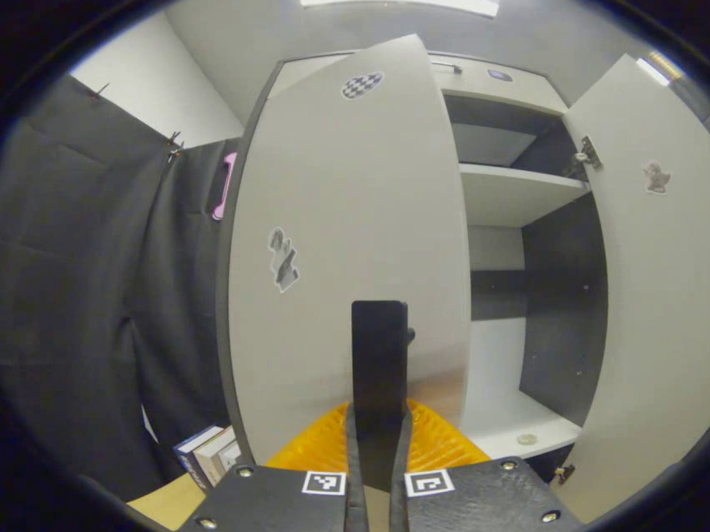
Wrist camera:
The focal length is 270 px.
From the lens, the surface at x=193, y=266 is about 824 mm away.
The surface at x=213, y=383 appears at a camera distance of 754 mm.
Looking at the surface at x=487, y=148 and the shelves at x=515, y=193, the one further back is the surface at x=487, y=148.
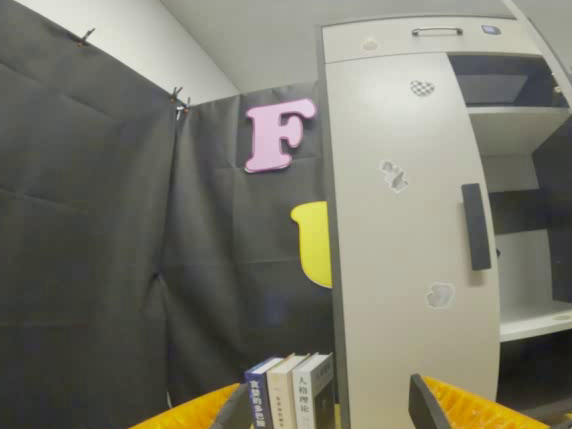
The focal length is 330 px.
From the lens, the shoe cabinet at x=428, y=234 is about 465 mm away.
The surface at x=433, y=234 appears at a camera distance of 462 mm.
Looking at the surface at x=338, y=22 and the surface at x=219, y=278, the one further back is the surface at x=219, y=278.
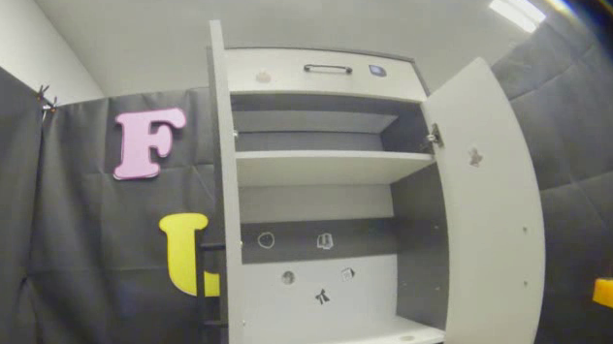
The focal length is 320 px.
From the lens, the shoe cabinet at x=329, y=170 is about 731 mm away.
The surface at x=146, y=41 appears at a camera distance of 2147 mm.
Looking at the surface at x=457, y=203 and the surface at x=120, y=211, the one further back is the surface at x=120, y=211.
